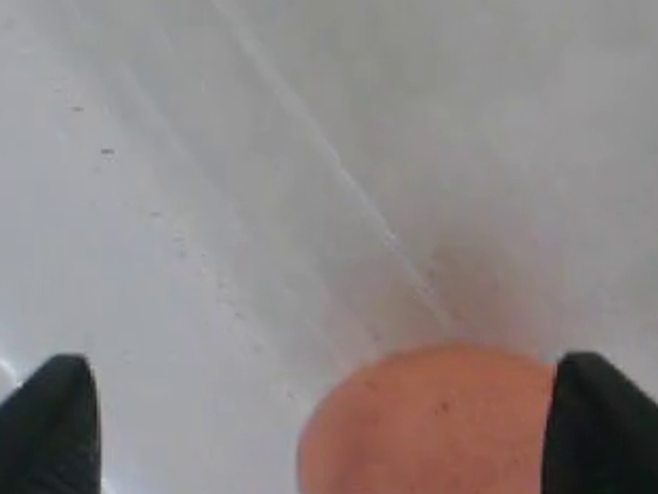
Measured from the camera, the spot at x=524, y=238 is 207 millimeters away.
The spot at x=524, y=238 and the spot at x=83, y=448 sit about 117 millimeters from each other.
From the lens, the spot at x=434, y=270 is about 211 millimeters away.
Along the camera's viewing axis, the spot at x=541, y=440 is 182 millimeters out.
